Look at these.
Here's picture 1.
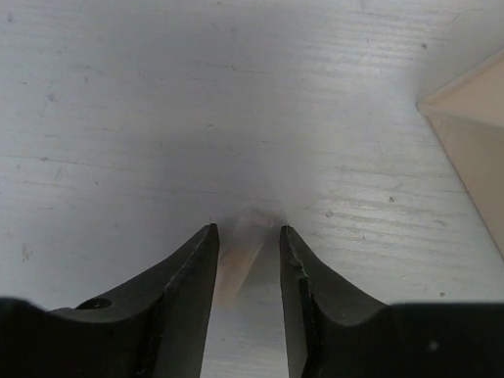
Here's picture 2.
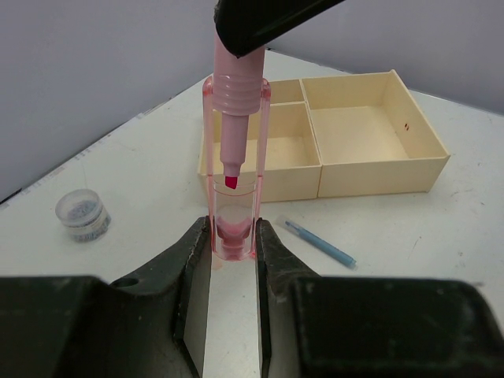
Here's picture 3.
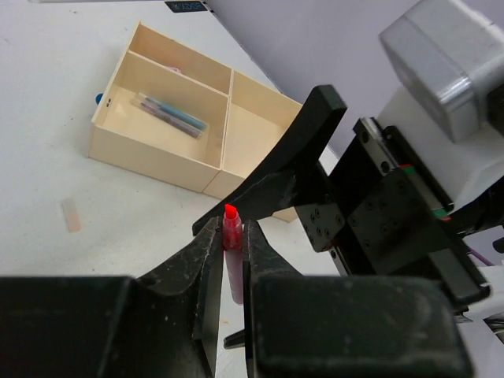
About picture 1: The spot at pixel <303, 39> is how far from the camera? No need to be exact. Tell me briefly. Around 13 cm.
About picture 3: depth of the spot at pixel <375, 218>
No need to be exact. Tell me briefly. Looks like 16 cm.
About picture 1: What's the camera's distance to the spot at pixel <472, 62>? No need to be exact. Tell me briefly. That's 13 cm.
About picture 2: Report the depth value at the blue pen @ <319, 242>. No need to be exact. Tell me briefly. 41 cm.
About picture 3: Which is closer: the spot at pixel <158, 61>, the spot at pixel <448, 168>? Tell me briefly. The spot at pixel <448, 168> is nearer the lens.
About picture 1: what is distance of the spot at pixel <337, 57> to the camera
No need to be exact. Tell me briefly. Somewhere near 13 cm.
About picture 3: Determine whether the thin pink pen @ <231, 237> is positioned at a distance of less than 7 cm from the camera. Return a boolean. False
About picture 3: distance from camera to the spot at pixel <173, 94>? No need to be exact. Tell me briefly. I'd say 49 cm.
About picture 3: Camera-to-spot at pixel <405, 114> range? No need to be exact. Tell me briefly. Approximately 14 cm.
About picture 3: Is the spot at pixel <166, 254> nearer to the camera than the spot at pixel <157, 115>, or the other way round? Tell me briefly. That would be the spot at pixel <166, 254>.
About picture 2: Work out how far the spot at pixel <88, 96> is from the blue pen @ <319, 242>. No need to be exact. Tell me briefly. They're about 49 cm apart.
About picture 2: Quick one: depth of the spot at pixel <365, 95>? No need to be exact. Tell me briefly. Approximately 58 cm.
